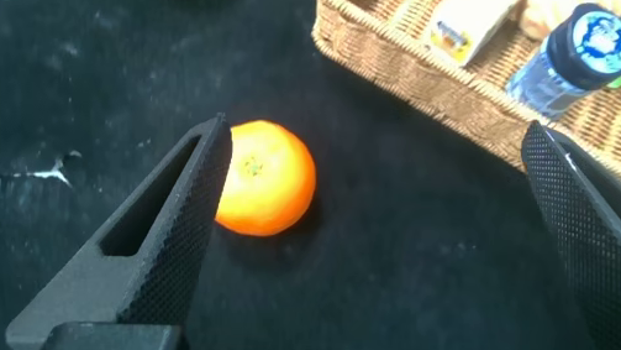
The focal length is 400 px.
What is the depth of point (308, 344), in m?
0.26
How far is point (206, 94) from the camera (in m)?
0.31
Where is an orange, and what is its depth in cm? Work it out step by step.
Position in the image: (270, 178)
Edge pixels: (259, 235), (279, 125)
Span in pixels = sqrt((279 - 259)^2 + (235 - 125)^2) = 112 px
Real span ≈ 7.0 cm
Distance = focal length * real span / span in pixels = 400 * 7.0 / 112 = 25.0 cm
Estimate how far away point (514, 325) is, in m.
0.27
